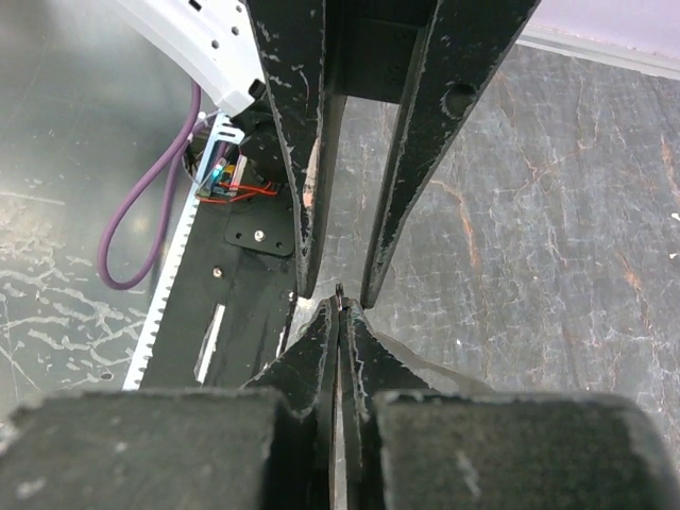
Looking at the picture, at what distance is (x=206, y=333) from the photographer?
42.2 centimetres

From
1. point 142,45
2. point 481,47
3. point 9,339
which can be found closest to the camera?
point 481,47

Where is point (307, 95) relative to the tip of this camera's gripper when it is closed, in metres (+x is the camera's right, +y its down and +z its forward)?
(-0.009, -0.059, -0.030)

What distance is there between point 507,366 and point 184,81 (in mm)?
448

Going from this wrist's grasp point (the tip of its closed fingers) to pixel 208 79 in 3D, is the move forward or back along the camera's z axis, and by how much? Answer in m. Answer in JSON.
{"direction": "forward", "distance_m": 0.186}

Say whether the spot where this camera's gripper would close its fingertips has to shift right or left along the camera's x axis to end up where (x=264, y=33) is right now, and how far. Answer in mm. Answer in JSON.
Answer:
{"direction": "left", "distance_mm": 18}

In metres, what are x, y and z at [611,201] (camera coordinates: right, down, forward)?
(0.296, -0.059, 0.494)

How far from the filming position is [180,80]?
502 millimetres

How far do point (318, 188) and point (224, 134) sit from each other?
1.263 feet

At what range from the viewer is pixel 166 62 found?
50.8cm

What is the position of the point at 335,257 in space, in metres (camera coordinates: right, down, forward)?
(-0.005, 0.002, 0.457)

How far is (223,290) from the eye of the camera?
0.436 m

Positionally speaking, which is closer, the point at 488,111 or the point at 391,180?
the point at 391,180

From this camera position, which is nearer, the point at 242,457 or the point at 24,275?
the point at 242,457

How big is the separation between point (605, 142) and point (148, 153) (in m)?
0.501

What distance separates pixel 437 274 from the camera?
45.7 cm

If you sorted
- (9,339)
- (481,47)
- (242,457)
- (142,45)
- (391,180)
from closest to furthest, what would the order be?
(242,457) → (481,47) → (391,180) → (9,339) → (142,45)

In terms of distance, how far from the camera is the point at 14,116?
1.564 feet

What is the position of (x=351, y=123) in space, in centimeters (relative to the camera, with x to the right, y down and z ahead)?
(1.2, -14.4, 50.2)

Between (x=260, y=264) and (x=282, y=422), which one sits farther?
(x=260, y=264)

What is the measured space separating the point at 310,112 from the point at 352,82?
0.044 metres

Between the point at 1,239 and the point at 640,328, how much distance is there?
0.631m

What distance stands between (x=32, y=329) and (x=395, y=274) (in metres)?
0.340

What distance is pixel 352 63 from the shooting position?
0.492 feet

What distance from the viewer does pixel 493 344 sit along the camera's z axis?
0.440 meters

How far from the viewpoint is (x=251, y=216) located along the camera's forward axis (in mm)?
452

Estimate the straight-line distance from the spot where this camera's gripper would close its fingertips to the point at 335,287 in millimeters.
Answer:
300
